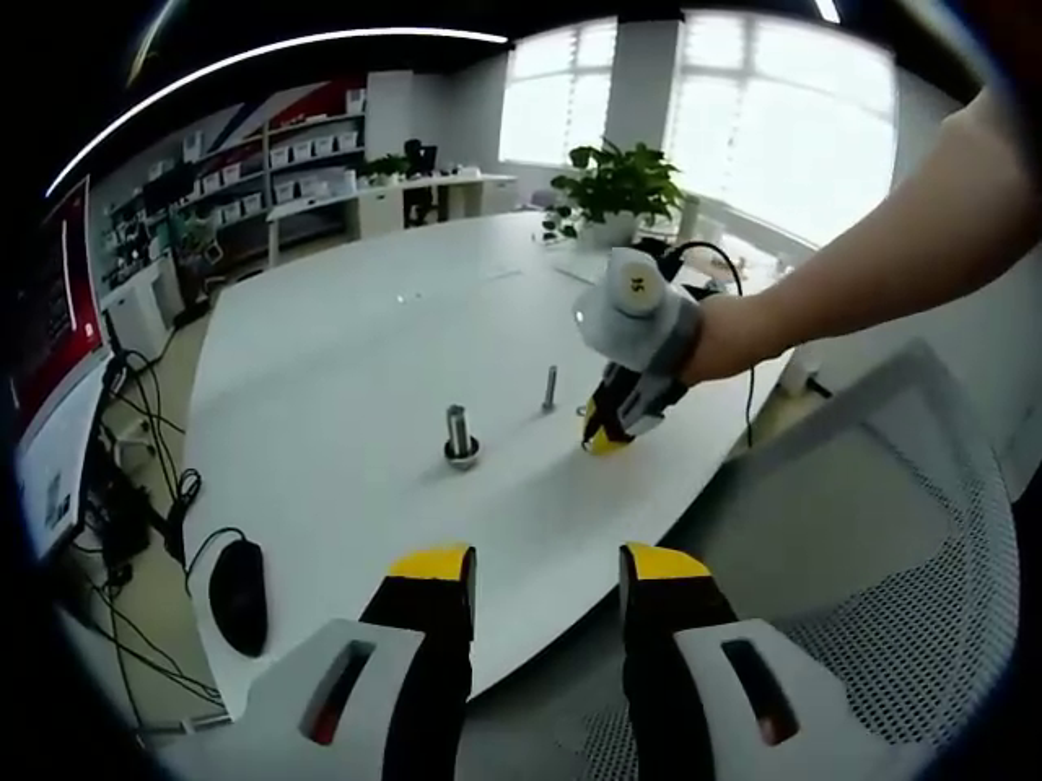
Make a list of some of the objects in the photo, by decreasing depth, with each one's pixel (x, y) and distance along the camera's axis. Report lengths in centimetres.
white storage box: [345, 140]; 336.8 cm
black office chair: [419, 204]; 330.8 cm
white storage box: [323, 145]; 319.5 cm
white desk: [472, 194]; 302.9 cm
green potted plant: [380, 170]; 255.4 cm
green potted plant: [614, 187]; 88.0 cm
white desk: [357, 407]; 38.5 cm

